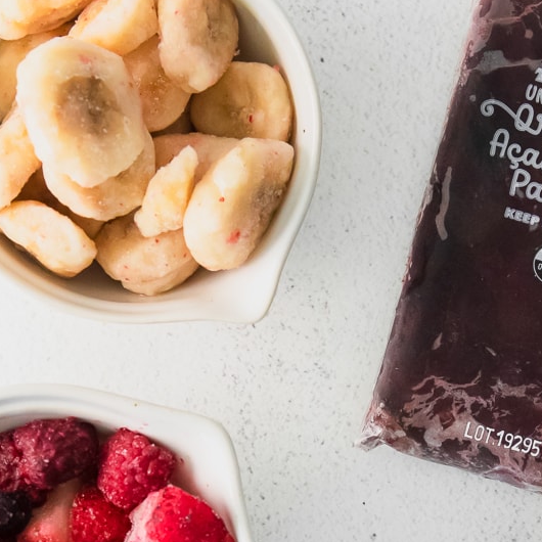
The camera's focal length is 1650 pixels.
**Question:** Along the viewing direction, how far away is the white bowl with banana slice located at (121, 115)?
**Answer:** 42.2 centimetres

**Question:** I need the actual distance from the white bowl with banana slice located at (121, 115) to the frozen banana slice located at (80, 110), not the on-screen one.
**Answer:** 1.1 centimetres

**Question:** Judging from the image, how far is the spot at (416, 137) from the spot at (91, 182)?
**Answer:** 12.0 centimetres

**Question:** The frozen banana slice located at (80, 110) — depth?
**Answer:** 41.6 centimetres

**Question:** Which is closer: the spot at (91, 182), the spot at (480, 151)?
**Answer:** the spot at (91, 182)

**Question:** Depth estimate for the spot at (416, 137), please.
**Answer:** 49.9 centimetres

